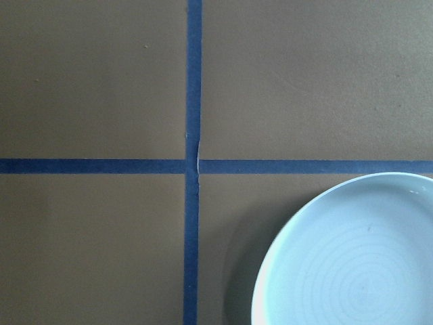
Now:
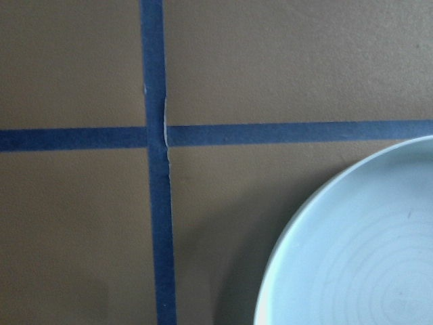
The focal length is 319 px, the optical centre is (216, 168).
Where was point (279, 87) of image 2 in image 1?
[277, 135]
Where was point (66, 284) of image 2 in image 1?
[124, 266]
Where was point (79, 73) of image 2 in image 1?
[143, 123]
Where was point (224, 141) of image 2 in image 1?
[237, 171]
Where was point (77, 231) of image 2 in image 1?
[134, 229]
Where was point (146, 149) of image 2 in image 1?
[184, 174]
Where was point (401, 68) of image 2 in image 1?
[363, 124]
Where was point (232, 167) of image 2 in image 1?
[242, 189]
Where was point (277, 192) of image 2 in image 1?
[273, 208]
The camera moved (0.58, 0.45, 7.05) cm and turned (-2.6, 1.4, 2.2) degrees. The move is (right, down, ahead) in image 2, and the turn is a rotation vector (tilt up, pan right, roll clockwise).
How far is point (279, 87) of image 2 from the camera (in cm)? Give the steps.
In image 1: (277, 135)
Lens distortion: small
Corrected for the turn = (277, 135) rotated by (2.6, -1.4, -2.2) degrees = (268, 118)
Parallax in y = 118 - 87 = 31 px
Pixels from centre = 118 - 168 = -50 px
Depth = (focal length · move down - pixels from centre · move ahead) / parallax = (319 · 0.45 - (-50) · 7.05) / 31 = (143.55 - (-352.5)) / 31 = 496.05 / 31 = 16.0 cm
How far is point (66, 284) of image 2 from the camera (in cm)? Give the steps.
In image 1: (124, 266)
Lens distortion: small
Corrected for the turn = (124, 266) rotated by (2.6, -1.4, -2.2) degrees = (120, 255)
Parallax in x = 120 - 66 = 54 px
Pixels from centre = 120 - 216 = -96 px
Depth = (focal length · move right - pixels from centre · move ahead) / parallax = (319 · 0.58 - (-96) · 7.05) / 54 = (185.02 - (-676.8)) / 54 = 861.82 / 54 = 16.0 cm
